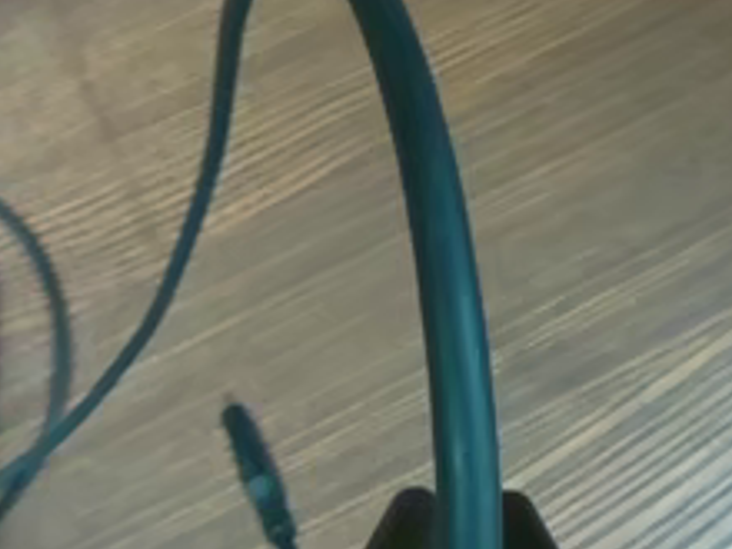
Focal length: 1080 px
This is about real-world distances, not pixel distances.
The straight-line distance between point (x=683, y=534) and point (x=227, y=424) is 16 centimeters.
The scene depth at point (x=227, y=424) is 36 centimeters.
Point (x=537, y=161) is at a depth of 39 centimeters.
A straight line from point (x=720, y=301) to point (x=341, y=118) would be 15 centimeters long.
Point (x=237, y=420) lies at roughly 36 centimeters from the camera.
